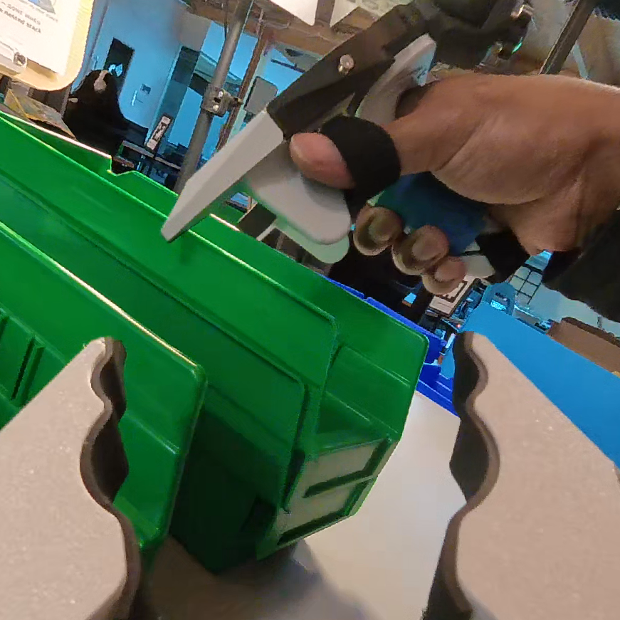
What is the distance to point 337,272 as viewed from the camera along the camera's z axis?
235.6cm

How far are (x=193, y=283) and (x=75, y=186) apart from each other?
0.092m

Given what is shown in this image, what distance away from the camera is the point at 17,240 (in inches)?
8.53

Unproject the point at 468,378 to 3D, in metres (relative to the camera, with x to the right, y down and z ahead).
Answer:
(0.033, 0.015, 0.120)

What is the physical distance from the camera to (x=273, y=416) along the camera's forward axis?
8.37 inches

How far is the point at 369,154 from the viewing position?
250mm

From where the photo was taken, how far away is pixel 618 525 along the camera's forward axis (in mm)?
78

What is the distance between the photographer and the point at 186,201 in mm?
240

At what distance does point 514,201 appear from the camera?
0.274 m

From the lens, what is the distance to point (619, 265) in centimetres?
27.5

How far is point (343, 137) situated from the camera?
9.77 inches

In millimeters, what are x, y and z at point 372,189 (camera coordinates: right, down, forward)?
(27, -49, 260)

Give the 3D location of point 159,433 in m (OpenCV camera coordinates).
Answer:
(-0.047, 0.040, 0.173)
